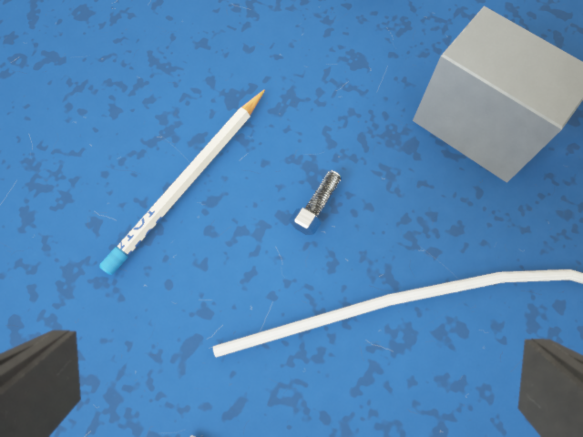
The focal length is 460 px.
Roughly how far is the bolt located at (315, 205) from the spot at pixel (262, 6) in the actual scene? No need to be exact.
About 14 cm apart.
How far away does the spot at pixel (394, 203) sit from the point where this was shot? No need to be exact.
The depth is 24 cm.
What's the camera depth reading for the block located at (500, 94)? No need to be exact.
It's roughly 20 cm from the lens.
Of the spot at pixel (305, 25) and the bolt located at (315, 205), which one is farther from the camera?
The more distant is the spot at pixel (305, 25).
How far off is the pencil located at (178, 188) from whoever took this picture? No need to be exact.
Looks like 23 cm.
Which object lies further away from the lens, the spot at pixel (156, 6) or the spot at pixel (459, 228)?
The spot at pixel (156, 6) sits farther back.
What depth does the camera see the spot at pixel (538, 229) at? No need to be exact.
I'd say 23 cm.
